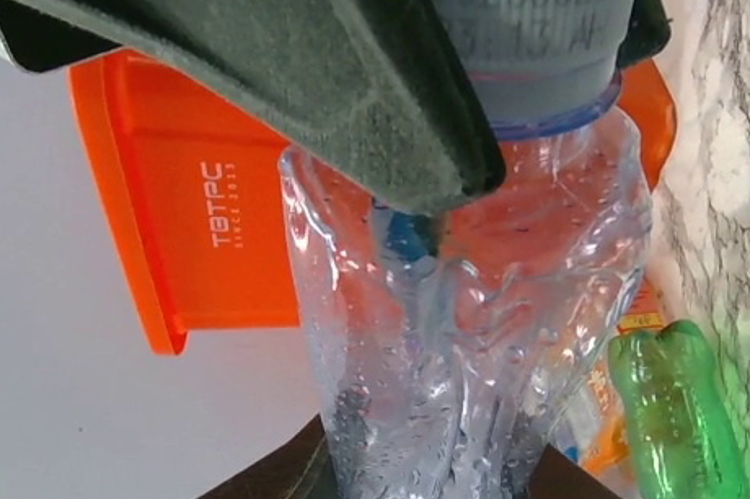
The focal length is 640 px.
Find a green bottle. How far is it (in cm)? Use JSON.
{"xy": [690, 470], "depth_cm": 35.2}
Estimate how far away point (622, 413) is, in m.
0.42
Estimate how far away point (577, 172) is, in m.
0.09
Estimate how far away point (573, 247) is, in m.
0.09
